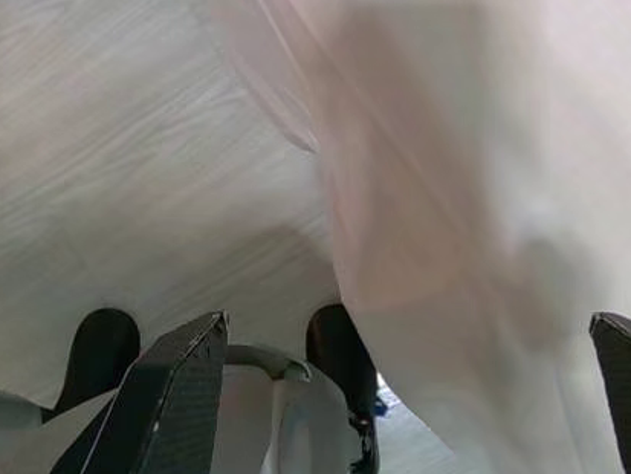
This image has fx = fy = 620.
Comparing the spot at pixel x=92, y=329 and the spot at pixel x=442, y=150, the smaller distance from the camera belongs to the spot at pixel x=442, y=150.
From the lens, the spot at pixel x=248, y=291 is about 64.1 cm away.
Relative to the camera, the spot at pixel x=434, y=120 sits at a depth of 17.3 cm.
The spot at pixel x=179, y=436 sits 8.7 cm from the camera.
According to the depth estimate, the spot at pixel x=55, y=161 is 66.1 cm from the camera.
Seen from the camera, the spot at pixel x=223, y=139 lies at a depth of 64.2 cm.
